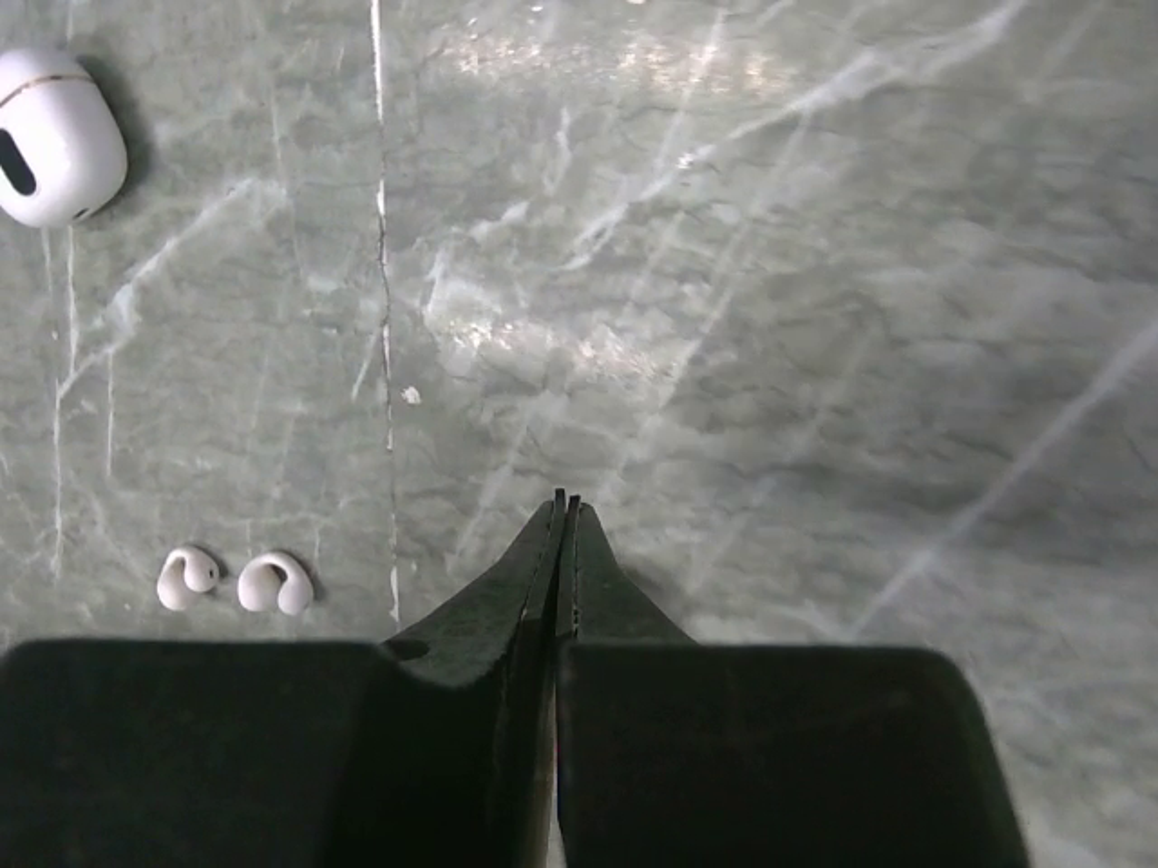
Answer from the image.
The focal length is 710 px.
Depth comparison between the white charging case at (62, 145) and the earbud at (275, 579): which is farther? the earbud
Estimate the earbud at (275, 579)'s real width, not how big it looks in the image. 1.0 inches
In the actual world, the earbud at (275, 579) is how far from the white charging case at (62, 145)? 6.1 inches
